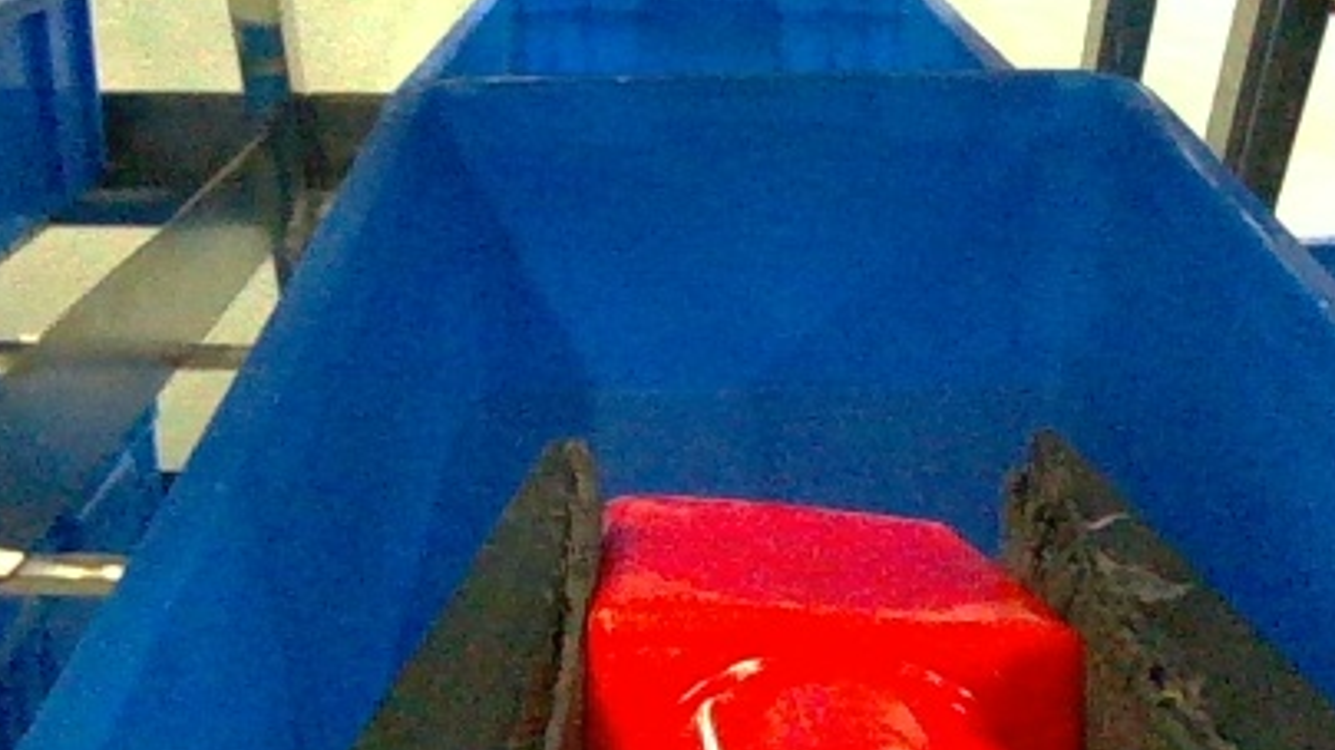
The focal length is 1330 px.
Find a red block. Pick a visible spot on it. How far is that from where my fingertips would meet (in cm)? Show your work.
Where the fingertips would meet: pixel (798, 488), depth ≈ 10.1 cm
Red block: pixel (831, 738), depth ≈ 7.3 cm
Forward = object depth - fingertip depth = 7.3 - 10.1 = -2.8 cm
Right of the fingertips ≈ -0.1 cm
Down from the fingertips ≈ 0.7 cm
Total distance = sqrt(forward^2 + right^2 + down^2) = sqrt((-2.8)^2 + (-0.1)^2 + 0.7^2) = 2.9 cm
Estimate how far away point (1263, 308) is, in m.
0.440
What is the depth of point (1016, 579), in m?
0.090
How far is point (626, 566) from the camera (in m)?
0.085
